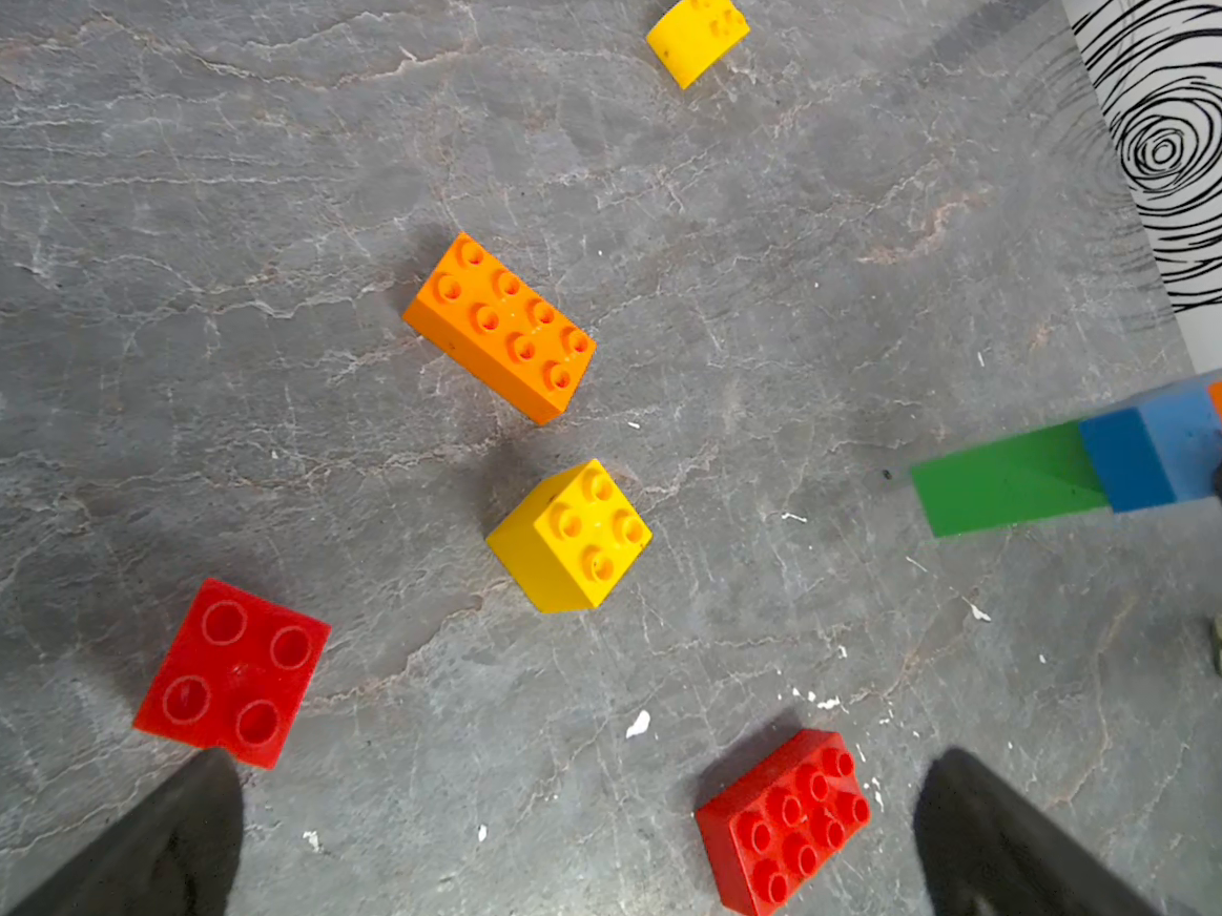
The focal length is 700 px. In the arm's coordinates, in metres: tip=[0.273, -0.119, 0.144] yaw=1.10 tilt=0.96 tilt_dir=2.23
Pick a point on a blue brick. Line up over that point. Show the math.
Blue brick: pixel (1156, 446)
Spot straight below the gripper: (344, 713)
Error right in the image ≈ 0.219 m
Error up in the image ≈ 0.073 m
Image right, in the arm's axes = (cos(yaw), sin(yaw)) = (cos(1.10), sin(1.10)) = (0.454, 0.891)
Image up, in the arm's axes = (-sin(yaw), cos(yaw)) = (-0.891, 0.454)
Move = error right * image right + error up * image up = 0.219 * (0.454, 0.891) + 0.073 * (-0.891, 0.454) = (0.034, 0.228) m
Goal = tip + move = (0.273, -0.119) + (0.034, 0.228) = (0.307, 0.109) m
Length of the move = sqrt(0.034^2 + 0.228^2) = 0.231 m
Lined up already (within 0.02 m)? 0.231 >= 0.02, so no
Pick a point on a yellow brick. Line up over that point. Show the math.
Yellow brick: pixel (575, 534)
Spot straight below the gripper: (344, 713)
Error right in the image ≈ 0.053 m
Error up in the image ≈ 0.047 m
Image right, in the arm's axes = (cos(yaw), sin(yaw)) = (cos(1.10), sin(1.10)) = (0.454, 0.891)
Image up, in the arm's axes = (-sin(yaw), cos(yaw)) = (-0.891, 0.454)
Move = error right * image right + error up * image up = 0.053 * (0.454, 0.891) + 0.047 * (-0.891, 0.454) = (-0.018, 0.069) m
Goal = tip + move = (0.273, -0.119) + (-0.018, 0.069) = (0.255, -0.050) m
Length of the move = sqrt((-0.018)^2 + 0.069^2) = 0.071 m
Lined up already (within 0.02 m)? 0.071 >= 0.02, so no
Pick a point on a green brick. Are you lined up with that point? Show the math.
Green brick: pixel (1030, 477)
Spot straight below the gripper: (344, 713)
Error right in the image ≈ 0.239 m
Error up in the image ≈ 0.077 m
Image right, in the arm's axes = (cos(yaw), sin(yaw)) = (cos(1.10), sin(1.10)) = (0.454, 0.891)
Image up, in the arm's axes = (-sin(yaw), cos(yaw)) = (-0.891, 0.454)
Move = error right * image right + error up * image up = 0.239 * (0.454, 0.891) + 0.077 * (-0.891, 0.454) = (0.040, 0.248) m
Goal = tip + move = (0.273, -0.119) + (0.040, 0.248) = (0.313, 0.129) m
Length of the move = sqrt(0.040^2 + 0.248^2) = 0.251 m
Lined up (within 0.02 m)? 0.251 >= 0.02, so no
